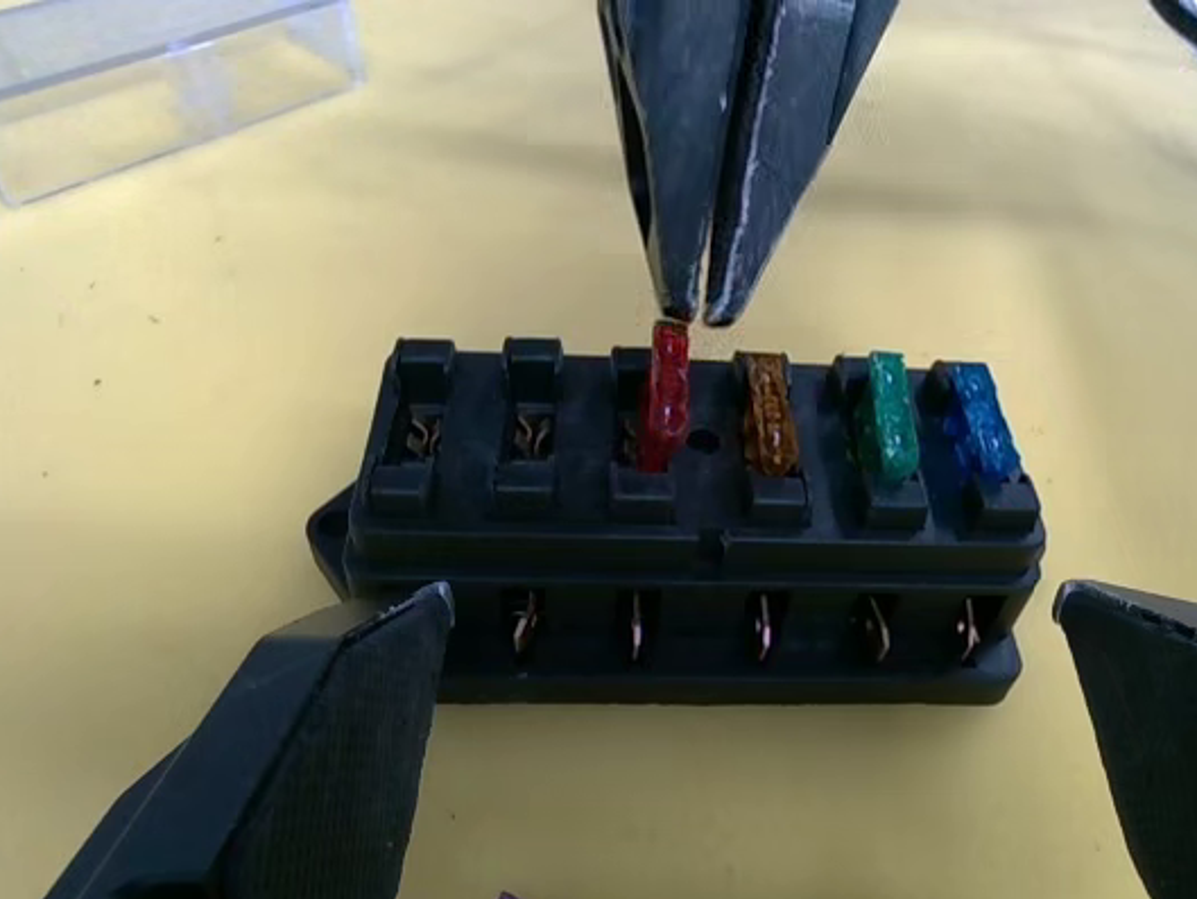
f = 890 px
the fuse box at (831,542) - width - 4.5 centimetres
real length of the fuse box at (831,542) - 10.6 centimetres
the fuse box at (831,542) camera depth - 11.6 centimetres
